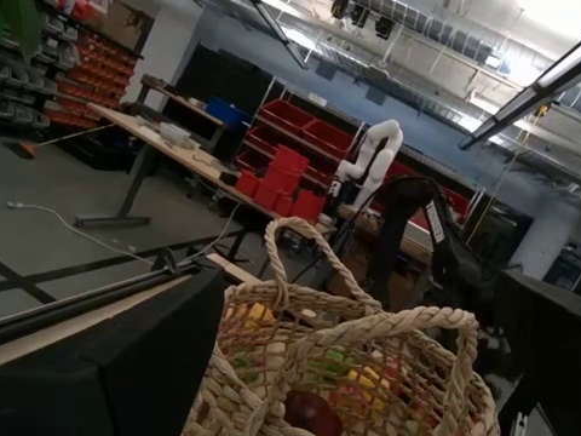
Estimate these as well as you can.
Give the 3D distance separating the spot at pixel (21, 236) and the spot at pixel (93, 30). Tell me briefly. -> About 228cm apart.
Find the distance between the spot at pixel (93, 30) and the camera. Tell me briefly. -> That's 374cm.
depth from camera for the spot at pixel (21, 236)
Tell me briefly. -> About 237cm.
